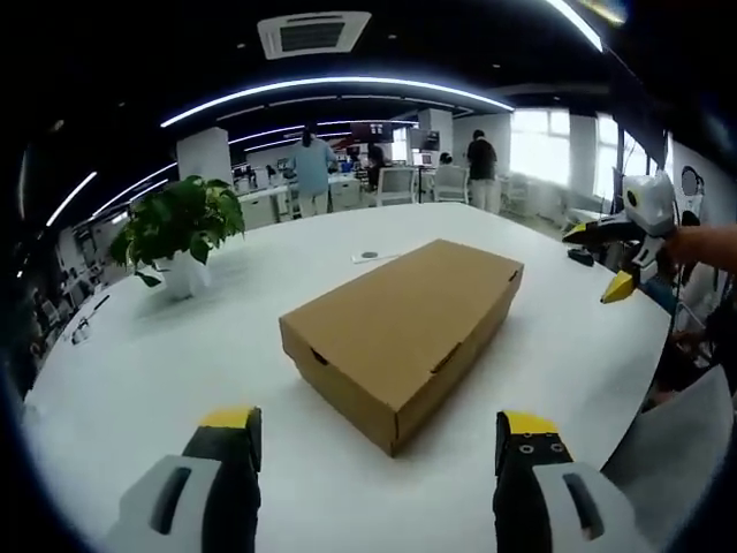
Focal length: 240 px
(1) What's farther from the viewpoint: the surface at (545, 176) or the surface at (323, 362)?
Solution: The surface at (545, 176) is the more distant one.
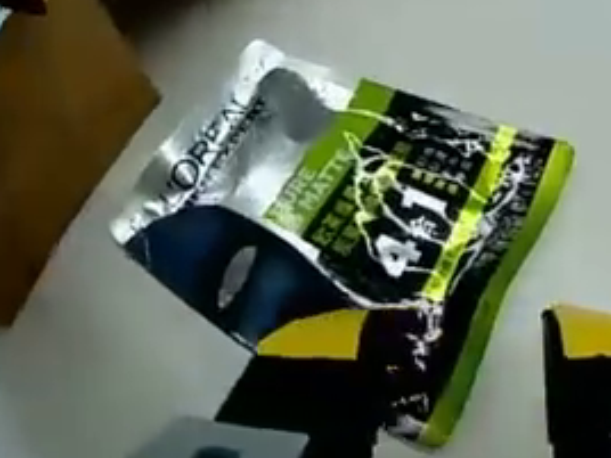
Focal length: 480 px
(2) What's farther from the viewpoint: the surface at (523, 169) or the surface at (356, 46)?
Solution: The surface at (356, 46) is the more distant one.
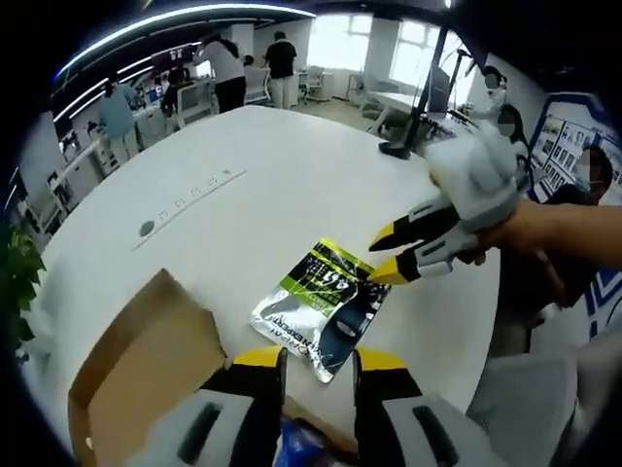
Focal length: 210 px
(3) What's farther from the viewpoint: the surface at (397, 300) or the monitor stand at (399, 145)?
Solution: The monitor stand at (399, 145) is the more distant one.
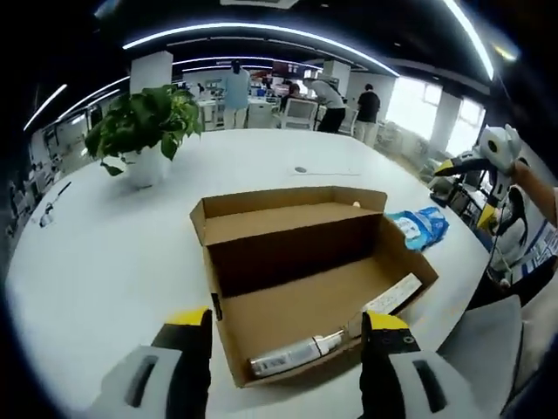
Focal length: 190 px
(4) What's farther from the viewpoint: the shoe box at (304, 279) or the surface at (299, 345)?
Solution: The shoe box at (304, 279) is the more distant one.
